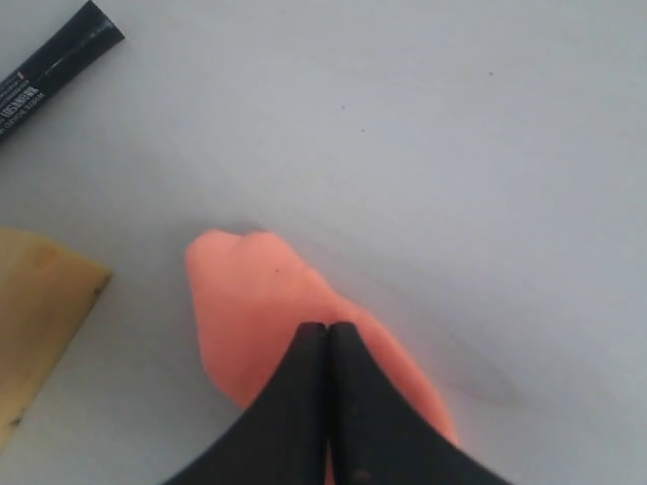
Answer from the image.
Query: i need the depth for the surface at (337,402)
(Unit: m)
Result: The camera is 0.092 metres from the surface at (337,402).
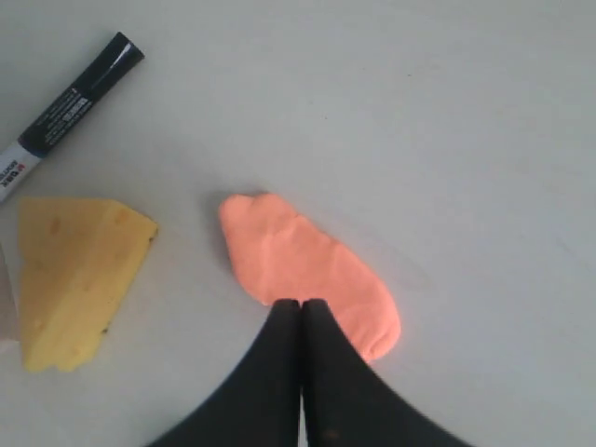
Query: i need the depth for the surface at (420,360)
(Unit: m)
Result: The camera is 0.172 metres from the surface at (420,360).
